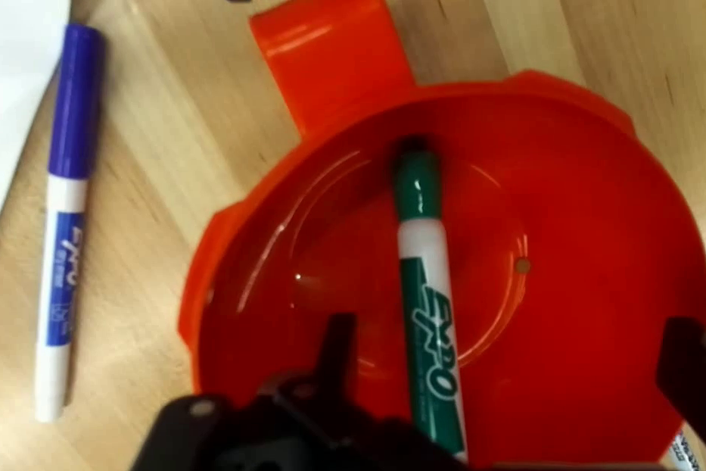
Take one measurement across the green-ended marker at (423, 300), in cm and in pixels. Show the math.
True size ≈ 1.6 cm
Endpoints: (403, 303), (451, 298)
Size in the image = √((451 - 403)² + (303 - 298)²) = 48 px
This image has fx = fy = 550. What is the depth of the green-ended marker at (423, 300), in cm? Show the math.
Depth = focal length × true size / size in the image = 550 × 1.6 / 48 = 18.3 cm
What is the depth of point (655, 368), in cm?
17.7
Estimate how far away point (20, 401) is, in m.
0.208
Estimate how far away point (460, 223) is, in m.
0.212
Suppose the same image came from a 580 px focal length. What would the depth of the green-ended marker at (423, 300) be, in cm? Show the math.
Depth = focal length × true size / size in the image = 580 × 1.6 / 48 = 19.3 cm
